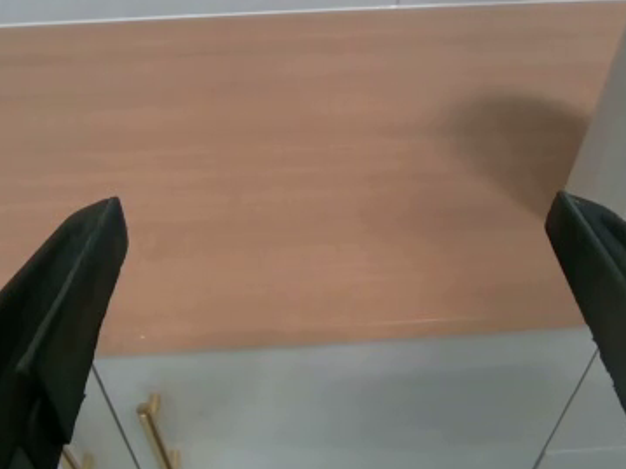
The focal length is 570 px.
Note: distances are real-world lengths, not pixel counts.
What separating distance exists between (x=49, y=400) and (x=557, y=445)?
24.08 inches

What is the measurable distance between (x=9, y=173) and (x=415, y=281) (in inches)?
15.33

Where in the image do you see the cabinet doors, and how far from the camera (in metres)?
(318, 426), 0.496 metres

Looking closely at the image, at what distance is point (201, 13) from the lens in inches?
32.29

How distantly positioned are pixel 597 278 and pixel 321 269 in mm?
324

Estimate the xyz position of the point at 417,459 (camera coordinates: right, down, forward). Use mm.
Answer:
(107, 230, 572)

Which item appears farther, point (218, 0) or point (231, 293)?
point (218, 0)

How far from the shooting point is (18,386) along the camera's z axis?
0.261ft

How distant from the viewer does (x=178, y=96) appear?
2.081 feet

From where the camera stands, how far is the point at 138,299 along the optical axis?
0.403 meters

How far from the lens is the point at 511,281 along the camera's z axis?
0.420 meters

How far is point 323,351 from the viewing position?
0.407 metres

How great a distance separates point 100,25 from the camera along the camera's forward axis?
0.799 metres

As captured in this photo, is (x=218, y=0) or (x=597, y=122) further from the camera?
(x=218, y=0)

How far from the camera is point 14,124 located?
0.591m

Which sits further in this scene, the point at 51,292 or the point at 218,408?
the point at 218,408

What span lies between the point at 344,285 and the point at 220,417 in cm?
16.0

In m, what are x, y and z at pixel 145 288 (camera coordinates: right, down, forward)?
(-0.124, 0.040, 0.412)
